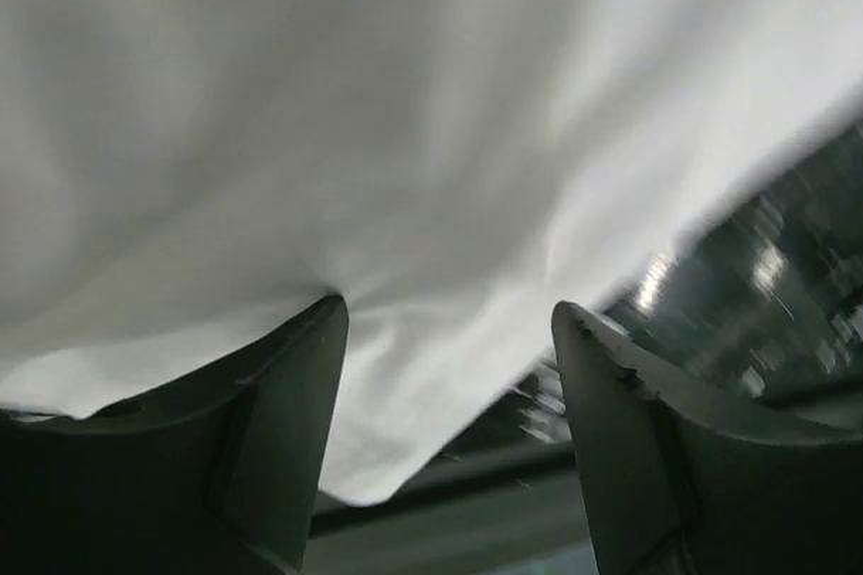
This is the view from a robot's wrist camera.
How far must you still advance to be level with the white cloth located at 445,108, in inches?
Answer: 0.7 in
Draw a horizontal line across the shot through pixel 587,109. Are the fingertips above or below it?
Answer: below
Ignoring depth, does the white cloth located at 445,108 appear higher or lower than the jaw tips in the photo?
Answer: higher
